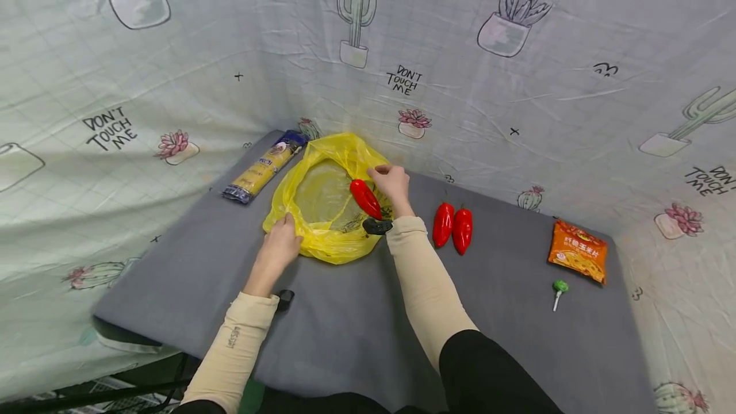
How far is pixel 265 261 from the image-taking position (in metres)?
0.435

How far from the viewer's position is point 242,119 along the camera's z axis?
640 millimetres

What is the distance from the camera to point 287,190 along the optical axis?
63.5cm

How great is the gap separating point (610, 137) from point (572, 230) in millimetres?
278

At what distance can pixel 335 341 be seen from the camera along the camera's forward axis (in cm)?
47.3

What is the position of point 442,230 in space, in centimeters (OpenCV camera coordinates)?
(16.9, 5.5, 63.4)

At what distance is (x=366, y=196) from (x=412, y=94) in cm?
27.3

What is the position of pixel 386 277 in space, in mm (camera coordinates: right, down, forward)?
(32, 157, 563)

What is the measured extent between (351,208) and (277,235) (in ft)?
0.738

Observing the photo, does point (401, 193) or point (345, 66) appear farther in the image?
point (345, 66)

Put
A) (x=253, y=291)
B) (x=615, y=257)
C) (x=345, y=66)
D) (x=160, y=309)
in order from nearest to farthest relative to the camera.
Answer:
(x=253, y=291), (x=160, y=309), (x=345, y=66), (x=615, y=257)

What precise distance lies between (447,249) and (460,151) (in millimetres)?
270

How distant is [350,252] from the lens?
0.556m

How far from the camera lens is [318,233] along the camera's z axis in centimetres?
58.3

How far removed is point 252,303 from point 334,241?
21.2 centimetres

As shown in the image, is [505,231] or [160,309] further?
[505,231]

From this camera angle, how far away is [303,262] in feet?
1.818

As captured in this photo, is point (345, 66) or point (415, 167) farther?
point (415, 167)

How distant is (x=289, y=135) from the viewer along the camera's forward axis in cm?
72.4

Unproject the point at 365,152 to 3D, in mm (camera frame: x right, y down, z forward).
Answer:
(-14, -157, 672)

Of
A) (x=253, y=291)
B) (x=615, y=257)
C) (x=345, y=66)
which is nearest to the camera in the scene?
(x=253, y=291)

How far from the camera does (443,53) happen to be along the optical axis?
507mm

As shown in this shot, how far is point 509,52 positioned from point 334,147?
0.435 m
